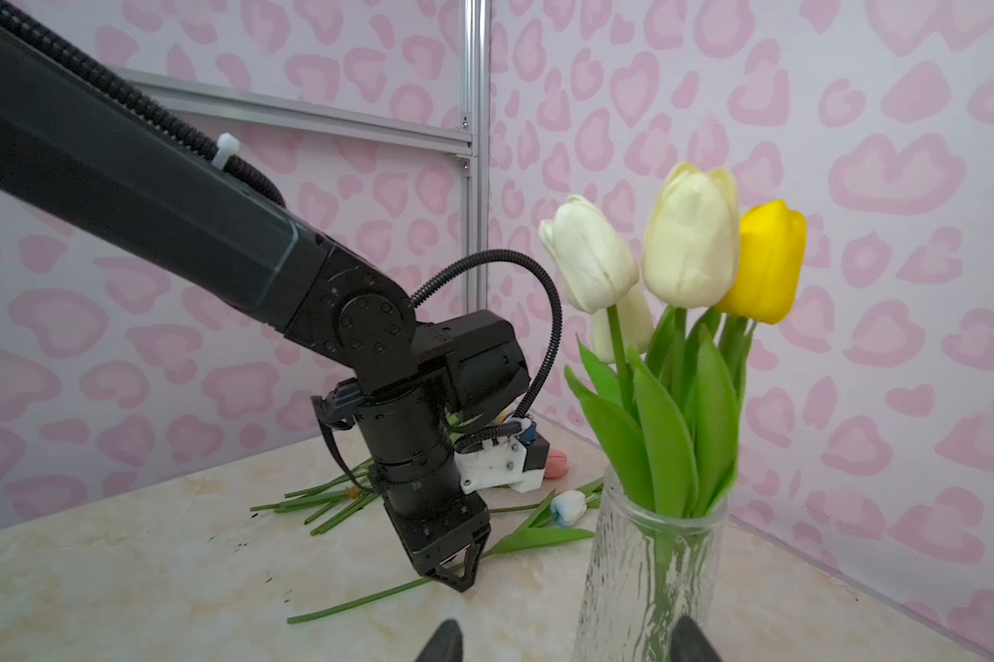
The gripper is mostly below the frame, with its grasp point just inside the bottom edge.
in-hand camera vertical offset from the tool axis to the white tulip at (592,255):
Up: 0.05 meters.
the vase side relative to gripper (left/right):
Right.
the broad leaf at (671,460) left-right relation to gripper:
Right.
fingertip plane to the white tulip at (592,255):
0.12 meters.
